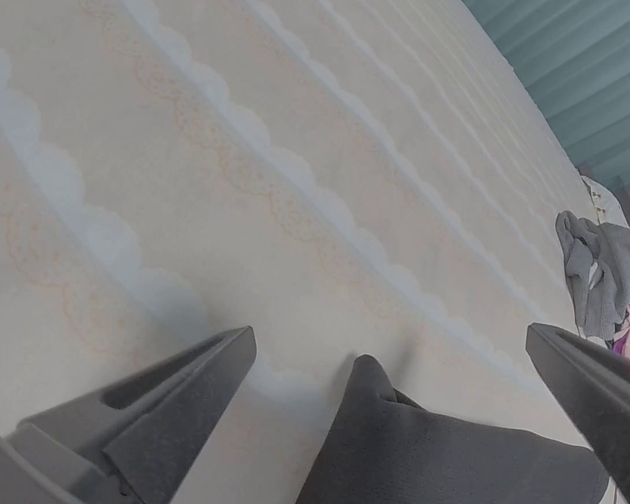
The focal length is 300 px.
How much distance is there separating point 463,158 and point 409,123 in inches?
3.06

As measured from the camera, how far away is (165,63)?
0.116 meters

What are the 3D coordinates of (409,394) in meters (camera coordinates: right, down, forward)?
(0.043, 0.072, 0.139)

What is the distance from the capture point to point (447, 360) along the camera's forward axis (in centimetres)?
16.0

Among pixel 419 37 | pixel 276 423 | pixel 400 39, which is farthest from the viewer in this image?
pixel 419 37

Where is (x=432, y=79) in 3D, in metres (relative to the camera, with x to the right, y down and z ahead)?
(0.120, -0.184, 0.267)

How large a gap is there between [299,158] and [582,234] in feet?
1.626

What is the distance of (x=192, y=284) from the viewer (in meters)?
0.106

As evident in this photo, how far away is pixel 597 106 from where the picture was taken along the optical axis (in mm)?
879

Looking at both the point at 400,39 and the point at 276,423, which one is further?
the point at 400,39

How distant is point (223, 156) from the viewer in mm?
123

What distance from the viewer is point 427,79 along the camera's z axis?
0.851 feet

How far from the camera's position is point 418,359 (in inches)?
5.90

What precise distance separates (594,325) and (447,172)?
31.2cm

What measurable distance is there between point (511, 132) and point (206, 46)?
1.582ft

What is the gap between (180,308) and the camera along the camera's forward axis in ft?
0.336

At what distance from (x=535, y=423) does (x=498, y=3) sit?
1500 mm

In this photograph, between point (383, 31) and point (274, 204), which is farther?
point (383, 31)

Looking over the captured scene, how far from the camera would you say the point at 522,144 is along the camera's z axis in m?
0.416

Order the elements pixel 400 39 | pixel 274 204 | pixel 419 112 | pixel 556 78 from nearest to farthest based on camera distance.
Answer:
pixel 274 204
pixel 419 112
pixel 400 39
pixel 556 78

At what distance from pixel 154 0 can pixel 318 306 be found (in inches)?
6.72

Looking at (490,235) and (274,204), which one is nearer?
(274,204)

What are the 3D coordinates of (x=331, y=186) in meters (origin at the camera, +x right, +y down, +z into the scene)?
(0.008, -0.033, 0.151)
